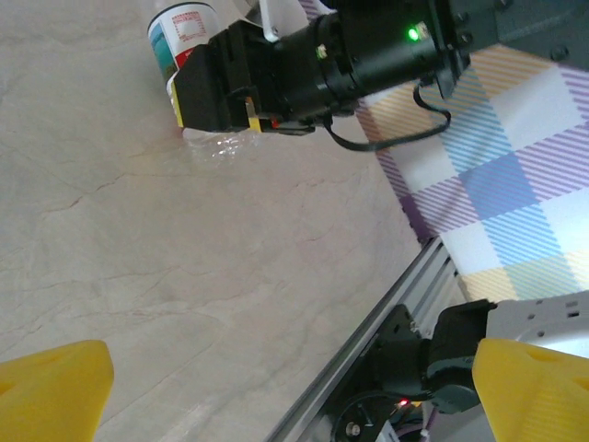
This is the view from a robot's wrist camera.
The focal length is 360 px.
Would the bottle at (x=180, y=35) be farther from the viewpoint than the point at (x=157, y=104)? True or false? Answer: False
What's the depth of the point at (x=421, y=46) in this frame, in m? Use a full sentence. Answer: Measured from the camera, the point at (x=421, y=46) is 0.195 metres away.
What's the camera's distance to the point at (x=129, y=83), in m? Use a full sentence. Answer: The distance between the lens and the point at (x=129, y=83) is 0.317 metres.
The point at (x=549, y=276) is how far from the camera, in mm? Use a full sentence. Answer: From where the picture was taken, the point at (x=549, y=276) is about 573 millimetres away.
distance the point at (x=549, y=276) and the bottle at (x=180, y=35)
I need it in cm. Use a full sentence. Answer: The Euclidean distance from the point at (x=549, y=276) to the bottle at (x=180, y=35) measures 62.6 centimetres.
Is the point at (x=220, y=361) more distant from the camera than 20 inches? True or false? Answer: False
